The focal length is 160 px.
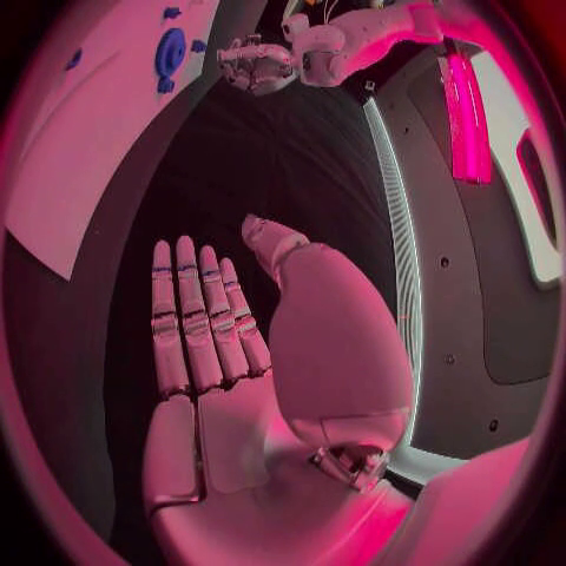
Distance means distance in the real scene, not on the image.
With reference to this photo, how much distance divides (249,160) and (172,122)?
56.2cm

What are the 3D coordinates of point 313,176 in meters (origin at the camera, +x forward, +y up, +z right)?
(0.907, 0.537, 0.221)

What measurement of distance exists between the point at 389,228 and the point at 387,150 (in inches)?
36.05

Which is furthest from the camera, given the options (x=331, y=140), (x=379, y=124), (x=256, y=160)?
(x=379, y=124)

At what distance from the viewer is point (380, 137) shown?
4.801 feet

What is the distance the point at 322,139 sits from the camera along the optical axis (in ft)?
3.387

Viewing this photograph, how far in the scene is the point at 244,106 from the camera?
0.782 metres

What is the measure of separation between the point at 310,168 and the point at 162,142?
2.945 feet

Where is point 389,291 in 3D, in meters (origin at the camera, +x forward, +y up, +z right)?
(1.056, -0.054, 0.861)

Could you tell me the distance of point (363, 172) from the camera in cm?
119.8

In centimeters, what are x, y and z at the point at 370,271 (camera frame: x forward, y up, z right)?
(98.5, 6.2, 63.5)

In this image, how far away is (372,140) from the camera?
147.2 cm

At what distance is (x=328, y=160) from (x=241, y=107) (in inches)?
26.38

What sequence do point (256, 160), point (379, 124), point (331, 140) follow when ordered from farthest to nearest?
point (379, 124)
point (331, 140)
point (256, 160)

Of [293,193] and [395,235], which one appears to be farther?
[395,235]

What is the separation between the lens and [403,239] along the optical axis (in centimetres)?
115.0

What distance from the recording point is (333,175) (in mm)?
995

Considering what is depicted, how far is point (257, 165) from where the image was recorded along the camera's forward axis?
2.454ft

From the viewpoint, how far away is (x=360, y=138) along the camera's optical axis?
4.384 ft

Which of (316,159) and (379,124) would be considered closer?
(316,159)

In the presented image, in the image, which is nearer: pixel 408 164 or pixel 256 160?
pixel 256 160

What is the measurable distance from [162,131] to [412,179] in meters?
1.956

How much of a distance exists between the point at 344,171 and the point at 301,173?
1.513ft
